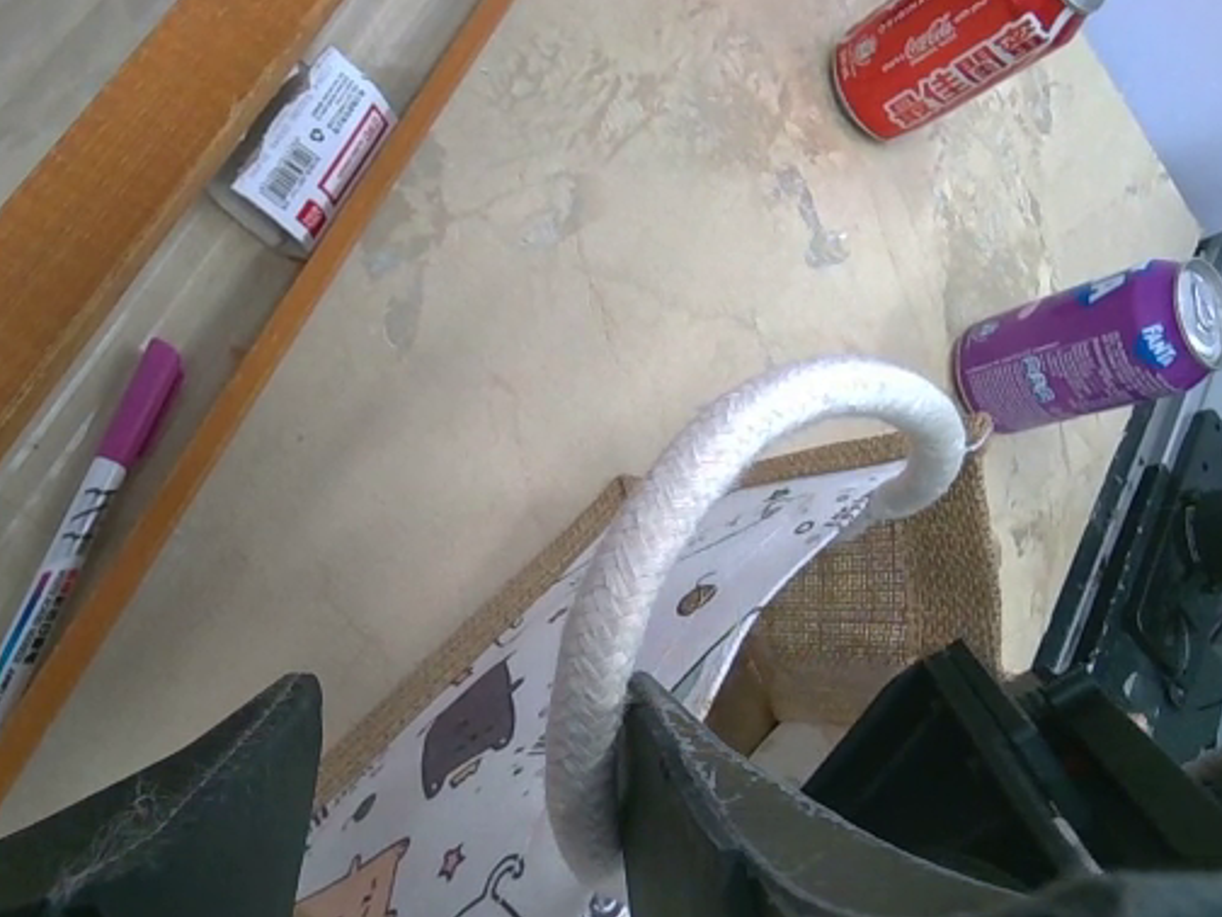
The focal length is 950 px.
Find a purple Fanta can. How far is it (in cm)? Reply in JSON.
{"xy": [1133, 335], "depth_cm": 43.4}
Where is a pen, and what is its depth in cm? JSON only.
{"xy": [149, 396], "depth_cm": 29.0}
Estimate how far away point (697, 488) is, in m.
0.128
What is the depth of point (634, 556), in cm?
12.5
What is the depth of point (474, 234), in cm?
37.6
